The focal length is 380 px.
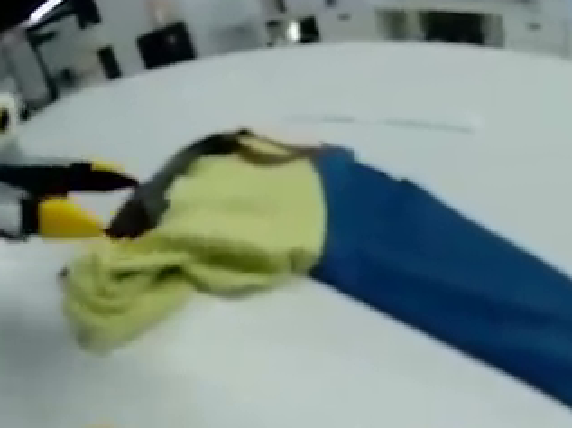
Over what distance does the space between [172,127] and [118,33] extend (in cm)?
276.8

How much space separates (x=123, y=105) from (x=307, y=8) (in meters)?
1.82

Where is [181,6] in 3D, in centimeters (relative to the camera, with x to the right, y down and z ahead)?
(-72.5, -158.5, 246.5)

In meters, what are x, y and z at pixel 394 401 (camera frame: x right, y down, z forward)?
(0.065, 0.105, 0.192)

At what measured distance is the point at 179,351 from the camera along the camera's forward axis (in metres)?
0.25

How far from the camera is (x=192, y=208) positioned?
366mm

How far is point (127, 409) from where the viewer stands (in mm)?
213

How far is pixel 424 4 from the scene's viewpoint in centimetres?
209.2

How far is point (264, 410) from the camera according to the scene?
0.20 metres

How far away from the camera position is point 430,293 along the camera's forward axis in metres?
0.25

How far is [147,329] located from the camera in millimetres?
273

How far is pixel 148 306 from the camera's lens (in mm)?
282

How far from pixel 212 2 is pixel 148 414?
307.8 centimetres

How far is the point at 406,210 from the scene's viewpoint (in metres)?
0.33

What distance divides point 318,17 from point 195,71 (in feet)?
4.91

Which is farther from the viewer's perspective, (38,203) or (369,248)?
(369,248)

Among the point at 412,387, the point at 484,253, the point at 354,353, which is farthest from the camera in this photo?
the point at 484,253

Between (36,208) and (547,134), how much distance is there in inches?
22.73

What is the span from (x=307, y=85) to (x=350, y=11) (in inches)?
71.51

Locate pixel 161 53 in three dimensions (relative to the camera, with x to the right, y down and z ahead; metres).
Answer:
(-0.875, -1.212, 2.515)

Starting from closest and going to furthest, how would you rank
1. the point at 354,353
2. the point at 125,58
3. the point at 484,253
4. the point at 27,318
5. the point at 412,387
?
the point at 412,387, the point at 354,353, the point at 484,253, the point at 27,318, the point at 125,58

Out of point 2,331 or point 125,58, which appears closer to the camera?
point 2,331

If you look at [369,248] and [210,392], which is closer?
[210,392]
